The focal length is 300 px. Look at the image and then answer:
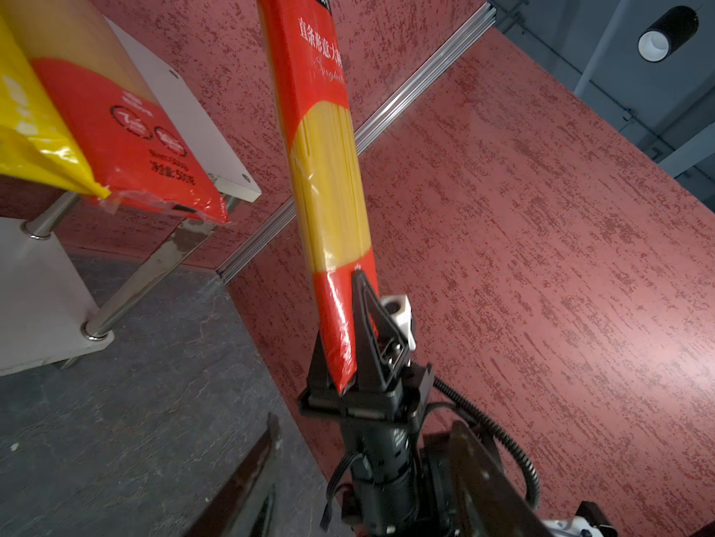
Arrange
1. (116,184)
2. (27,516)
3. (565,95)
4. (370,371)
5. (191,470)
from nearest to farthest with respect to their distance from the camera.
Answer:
1. (116,184)
2. (370,371)
3. (27,516)
4. (191,470)
5. (565,95)

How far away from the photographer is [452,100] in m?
0.746

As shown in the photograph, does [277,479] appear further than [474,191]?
No

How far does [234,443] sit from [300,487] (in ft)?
0.538

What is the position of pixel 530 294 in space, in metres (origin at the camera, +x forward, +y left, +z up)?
(0.643, -0.377, -0.052)

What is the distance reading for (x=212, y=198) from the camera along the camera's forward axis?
0.204m

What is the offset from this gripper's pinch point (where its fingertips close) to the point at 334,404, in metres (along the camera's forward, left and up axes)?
(0.136, 0.019, -0.046)

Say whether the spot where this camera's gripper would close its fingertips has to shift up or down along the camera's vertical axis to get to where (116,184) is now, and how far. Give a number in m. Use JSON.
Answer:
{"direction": "up", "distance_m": 0.087}

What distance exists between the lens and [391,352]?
0.239 m

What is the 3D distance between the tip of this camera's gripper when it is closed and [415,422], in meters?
0.123

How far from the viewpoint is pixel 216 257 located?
0.840 m

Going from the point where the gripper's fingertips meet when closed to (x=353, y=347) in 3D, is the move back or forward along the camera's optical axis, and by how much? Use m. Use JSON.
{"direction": "forward", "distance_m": 0.116}

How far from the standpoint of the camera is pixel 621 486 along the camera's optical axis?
559 mm

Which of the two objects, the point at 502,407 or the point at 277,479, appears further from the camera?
the point at 502,407

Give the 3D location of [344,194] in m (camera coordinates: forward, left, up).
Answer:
(0.226, 0.009, 0.051)

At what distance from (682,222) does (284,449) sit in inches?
35.44

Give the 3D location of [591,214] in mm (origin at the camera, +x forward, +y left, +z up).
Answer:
(622, -496, 107)

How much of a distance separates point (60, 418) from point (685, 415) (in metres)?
0.985

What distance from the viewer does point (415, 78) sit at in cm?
75.0

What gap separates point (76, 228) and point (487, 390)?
2.740 ft

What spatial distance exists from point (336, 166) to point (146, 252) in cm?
62.5

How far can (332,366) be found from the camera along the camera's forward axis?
0.670 ft

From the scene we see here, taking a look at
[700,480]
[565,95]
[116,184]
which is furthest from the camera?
[565,95]

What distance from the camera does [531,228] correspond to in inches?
25.85

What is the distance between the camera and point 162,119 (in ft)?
0.658

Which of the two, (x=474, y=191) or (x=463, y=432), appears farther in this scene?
(x=474, y=191)

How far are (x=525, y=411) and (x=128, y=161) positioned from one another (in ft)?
2.426
